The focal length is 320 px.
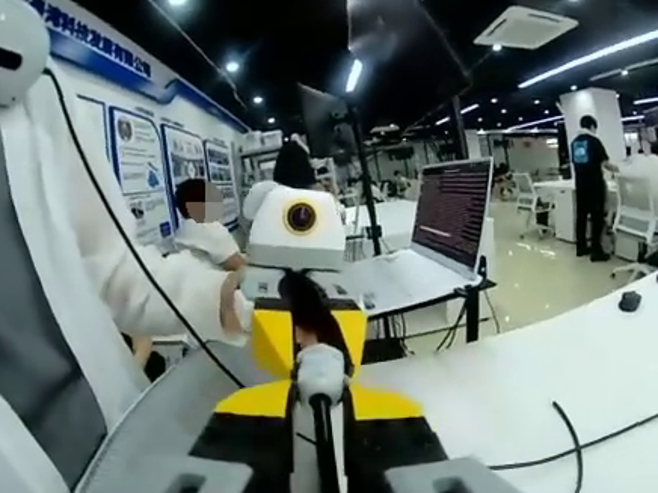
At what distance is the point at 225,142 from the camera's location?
3.90 metres

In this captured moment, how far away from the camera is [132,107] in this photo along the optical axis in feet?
6.26

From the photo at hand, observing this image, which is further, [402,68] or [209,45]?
[209,45]

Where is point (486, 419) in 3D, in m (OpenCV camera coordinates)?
(0.248, 0.272, 0.400)

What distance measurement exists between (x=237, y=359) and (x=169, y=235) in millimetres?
2271

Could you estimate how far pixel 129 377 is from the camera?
9.41 inches

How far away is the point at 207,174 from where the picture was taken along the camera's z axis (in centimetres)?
320.4

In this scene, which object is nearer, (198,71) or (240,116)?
(198,71)

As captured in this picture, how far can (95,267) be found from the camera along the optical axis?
0.28 meters

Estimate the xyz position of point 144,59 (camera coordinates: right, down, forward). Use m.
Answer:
(-1.616, -1.640, 2.083)

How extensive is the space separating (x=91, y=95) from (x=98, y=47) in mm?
432

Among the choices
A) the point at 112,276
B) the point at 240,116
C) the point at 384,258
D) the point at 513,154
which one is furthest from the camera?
the point at 513,154

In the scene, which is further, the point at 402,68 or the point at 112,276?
the point at 402,68

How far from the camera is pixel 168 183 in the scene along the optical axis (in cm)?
239.9

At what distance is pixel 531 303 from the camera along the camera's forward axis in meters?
2.18

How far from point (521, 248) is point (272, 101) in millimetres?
4254

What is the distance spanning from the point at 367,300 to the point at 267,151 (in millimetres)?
3895

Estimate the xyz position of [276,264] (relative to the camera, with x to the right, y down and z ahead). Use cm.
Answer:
(-4.2, 1.4, 25.1)

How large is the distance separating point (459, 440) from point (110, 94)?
2533 mm

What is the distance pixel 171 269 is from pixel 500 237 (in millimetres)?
4894

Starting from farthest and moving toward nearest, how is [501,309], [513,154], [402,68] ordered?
1. [513,154]
2. [501,309]
3. [402,68]

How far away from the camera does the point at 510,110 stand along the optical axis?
4824 mm

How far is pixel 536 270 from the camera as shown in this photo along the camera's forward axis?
110.29 inches
